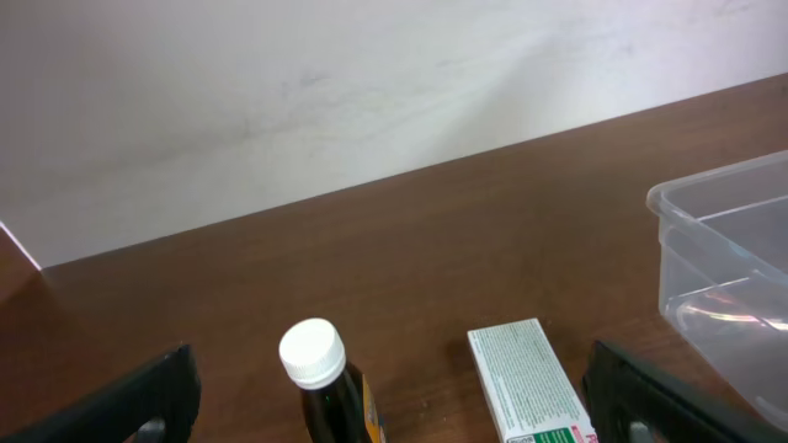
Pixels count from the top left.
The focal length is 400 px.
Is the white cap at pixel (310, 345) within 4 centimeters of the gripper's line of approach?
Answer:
nope
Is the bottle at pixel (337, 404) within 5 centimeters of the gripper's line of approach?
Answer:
nope
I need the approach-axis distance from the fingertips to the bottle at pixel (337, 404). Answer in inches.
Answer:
2.3 inches more.
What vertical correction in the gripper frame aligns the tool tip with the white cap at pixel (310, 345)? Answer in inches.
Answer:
Move 2.0 inches down.
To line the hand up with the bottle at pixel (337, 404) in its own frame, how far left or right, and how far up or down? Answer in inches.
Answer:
You'd move 1.0 inches left and 3.3 inches down.
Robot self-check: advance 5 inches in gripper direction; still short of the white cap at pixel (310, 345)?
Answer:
nope
